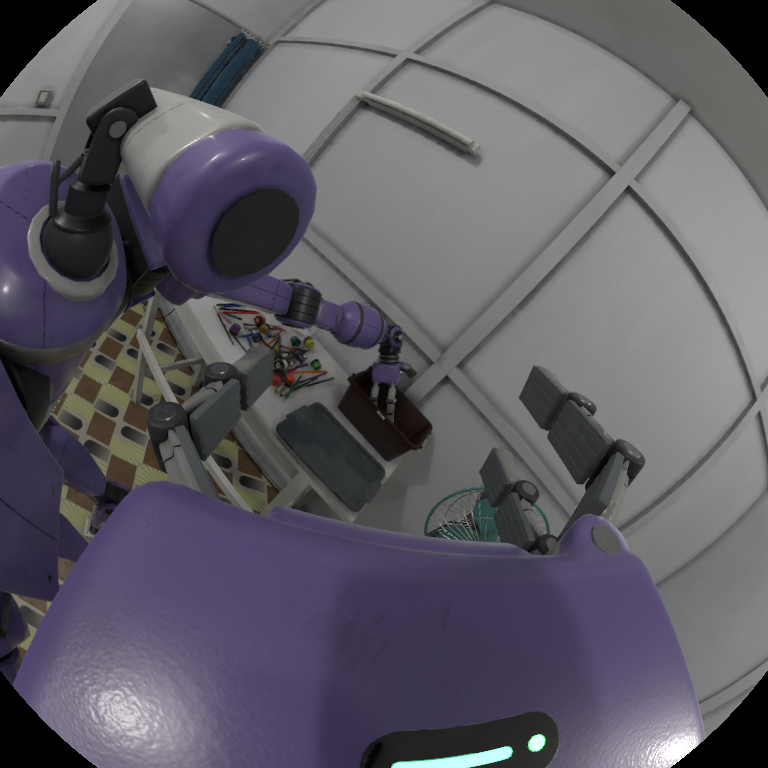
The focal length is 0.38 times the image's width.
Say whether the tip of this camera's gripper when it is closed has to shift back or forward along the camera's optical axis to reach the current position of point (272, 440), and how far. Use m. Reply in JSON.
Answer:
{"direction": "forward", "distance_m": 0.556}

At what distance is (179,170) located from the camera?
0.067 m

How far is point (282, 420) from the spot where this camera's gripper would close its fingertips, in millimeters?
654

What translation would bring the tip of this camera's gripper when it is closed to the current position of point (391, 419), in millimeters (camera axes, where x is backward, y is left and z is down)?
(-726, -18, 101)

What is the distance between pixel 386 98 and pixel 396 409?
1326 mm

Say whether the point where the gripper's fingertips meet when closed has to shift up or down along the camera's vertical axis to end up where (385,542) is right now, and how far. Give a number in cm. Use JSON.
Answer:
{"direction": "down", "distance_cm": 1.6}

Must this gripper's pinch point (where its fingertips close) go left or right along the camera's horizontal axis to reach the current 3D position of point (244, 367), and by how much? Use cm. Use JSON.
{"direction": "left", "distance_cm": 6.5}

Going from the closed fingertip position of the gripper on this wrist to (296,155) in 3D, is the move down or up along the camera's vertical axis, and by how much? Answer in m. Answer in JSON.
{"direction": "up", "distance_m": 0.100}

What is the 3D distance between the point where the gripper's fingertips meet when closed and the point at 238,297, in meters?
0.417

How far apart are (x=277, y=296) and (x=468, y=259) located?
656 mm

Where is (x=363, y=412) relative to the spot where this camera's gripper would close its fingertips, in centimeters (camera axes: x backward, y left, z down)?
(-73.1, 6.8, 8.1)

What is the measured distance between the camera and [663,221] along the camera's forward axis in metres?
0.521

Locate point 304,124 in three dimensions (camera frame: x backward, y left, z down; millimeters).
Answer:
(-962, 386, -1259)

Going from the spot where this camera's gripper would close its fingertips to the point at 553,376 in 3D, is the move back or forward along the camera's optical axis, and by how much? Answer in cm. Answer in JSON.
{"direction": "back", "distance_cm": 2.5}

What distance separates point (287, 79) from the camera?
91.5 centimetres

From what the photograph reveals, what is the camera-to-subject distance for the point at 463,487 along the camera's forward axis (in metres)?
1.068

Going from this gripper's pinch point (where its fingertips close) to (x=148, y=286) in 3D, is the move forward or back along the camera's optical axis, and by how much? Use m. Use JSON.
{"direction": "forward", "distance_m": 0.151}

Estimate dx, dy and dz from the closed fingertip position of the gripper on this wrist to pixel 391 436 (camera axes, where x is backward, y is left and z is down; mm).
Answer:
(-709, -17, 151)

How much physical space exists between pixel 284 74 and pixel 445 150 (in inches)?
49.82

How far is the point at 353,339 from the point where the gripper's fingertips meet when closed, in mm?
607
